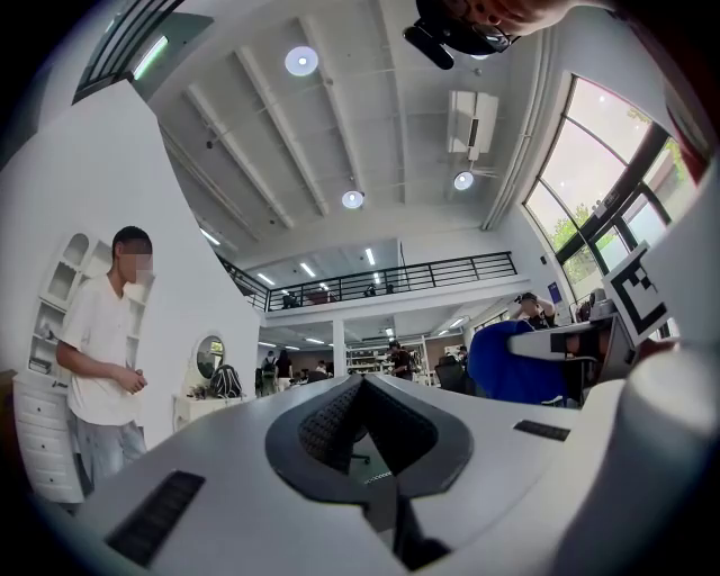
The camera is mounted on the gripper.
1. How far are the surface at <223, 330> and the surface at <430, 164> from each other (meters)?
6.38 meters.
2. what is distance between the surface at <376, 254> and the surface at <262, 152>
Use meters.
5.36 meters.
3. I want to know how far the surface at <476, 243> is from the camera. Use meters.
4.85 meters.
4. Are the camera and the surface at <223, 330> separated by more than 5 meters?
No.
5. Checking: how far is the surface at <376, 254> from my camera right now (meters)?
6.92 meters.
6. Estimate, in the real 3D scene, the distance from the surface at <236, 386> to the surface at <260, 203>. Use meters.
5.80 meters.
